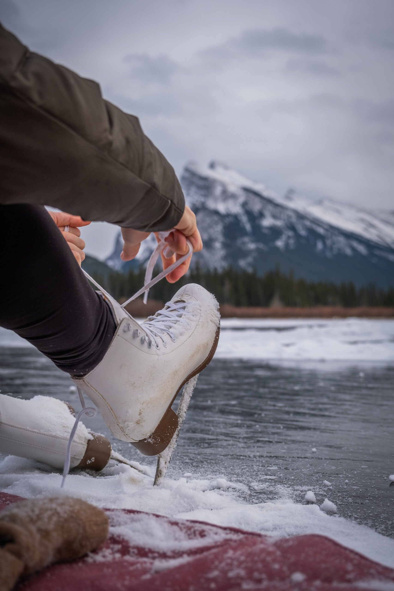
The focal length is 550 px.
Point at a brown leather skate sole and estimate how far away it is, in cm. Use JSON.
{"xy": [169, 415], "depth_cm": 75.1}
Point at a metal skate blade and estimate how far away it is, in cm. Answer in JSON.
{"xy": [173, 443], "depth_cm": 75.9}
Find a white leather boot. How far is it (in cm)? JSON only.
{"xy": [153, 366], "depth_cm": 70.7}
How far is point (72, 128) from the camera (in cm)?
48.6
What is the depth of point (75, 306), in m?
0.613
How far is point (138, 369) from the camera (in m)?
0.690
